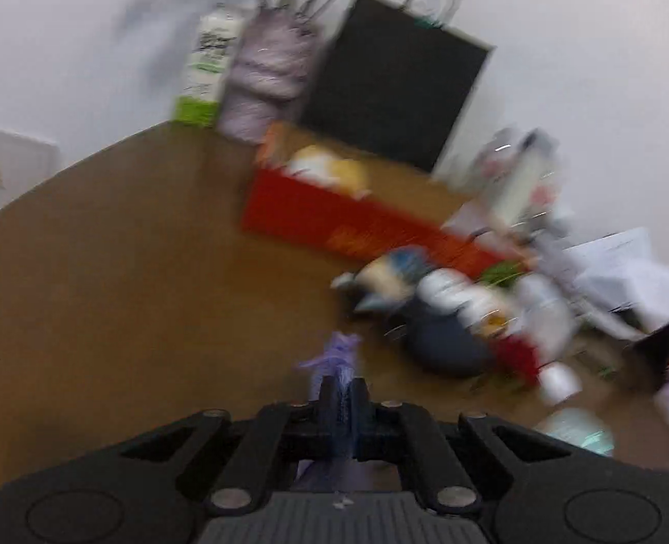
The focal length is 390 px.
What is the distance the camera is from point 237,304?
0.904 feet

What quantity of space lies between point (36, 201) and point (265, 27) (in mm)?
454

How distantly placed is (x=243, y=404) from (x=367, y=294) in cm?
13.0

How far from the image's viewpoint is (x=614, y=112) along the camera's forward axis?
0.67 meters

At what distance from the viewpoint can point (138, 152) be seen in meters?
0.45

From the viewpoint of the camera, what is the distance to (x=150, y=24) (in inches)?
24.25

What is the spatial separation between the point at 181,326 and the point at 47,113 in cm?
86.9

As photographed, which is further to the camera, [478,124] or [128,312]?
[478,124]

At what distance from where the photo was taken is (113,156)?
0.42 meters

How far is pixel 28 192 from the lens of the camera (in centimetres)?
28.8

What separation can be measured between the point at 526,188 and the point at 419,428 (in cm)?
67.3

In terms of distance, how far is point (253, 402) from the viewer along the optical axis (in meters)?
0.21

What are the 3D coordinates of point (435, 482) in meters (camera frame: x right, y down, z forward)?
(0.018, 0.039, 0.061)

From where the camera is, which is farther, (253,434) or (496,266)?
(496,266)

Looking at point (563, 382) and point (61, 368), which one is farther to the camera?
point (563, 382)

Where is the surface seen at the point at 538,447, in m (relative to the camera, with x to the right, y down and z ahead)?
(0.048, 0.041, 0.074)

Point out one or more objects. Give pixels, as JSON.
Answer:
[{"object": "purple cloth pouch", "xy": [333, 358]}]

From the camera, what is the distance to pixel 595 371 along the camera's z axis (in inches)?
16.10
